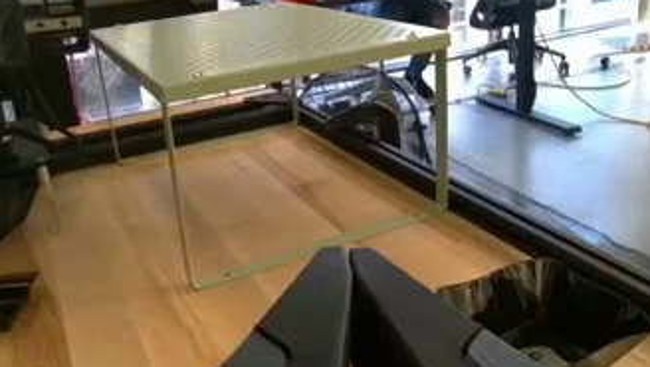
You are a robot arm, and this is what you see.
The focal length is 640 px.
Estimate the true distance between the spot at (222, 123) and the spot at (440, 26).
A) 5 ft B) 9 ft
B) 9 ft
How much distance separates the camera from the spot at (524, 165)?
A) 9 ft B) 17 ft
A) 9 ft
Which one's further back, the spot at (518, 118) or the spot at (615, 298)?
A) the spot at (518, 118) B) the spot at (615, 298)
A) the spot at (518, 118)
Need to know the nearer one: the spot at (440, 26) or the spot at (222, 123).
A) the spot at (222, 123) B) the spot at (440, 26)
A) the spot at (222, 123)
Work out how far the spot at (524, 165) is from the spot at (157, 189).
A) 8 ft B) 16 ft
A) 8 ft
Say the depth of the spot at (603, 94).
A) 12 ft B) 7 ft
A) 12 ft
